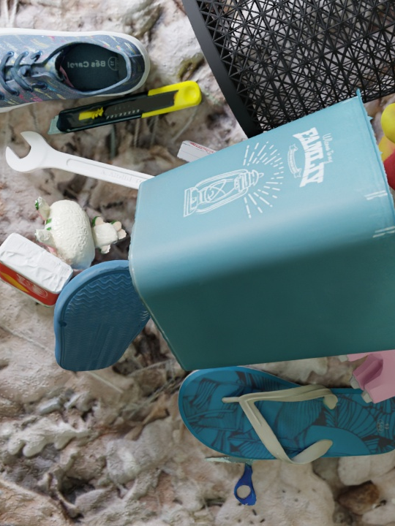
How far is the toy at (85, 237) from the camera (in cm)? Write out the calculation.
Edges: (37, 198), (124, 238)
Physical span across the view: about 10.7 cm
Span in the image = sqrt((124 - 37)^2 + (238 - 198)^2) = 96 px
Focal length: about 670 px
Depth = focal length * physical span / span in the image = 670 * 10.7 / 96 = 74.7 cm
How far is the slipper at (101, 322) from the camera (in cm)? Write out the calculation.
Edges: (103, 262), (103, 368)
Physical span across the view: about 11.9 cm
Span in the image = 368 - 262 = 106 px
Depth = focal length * physical span / span in the image = 670 * 11.9 / 106 = 75.2 cm
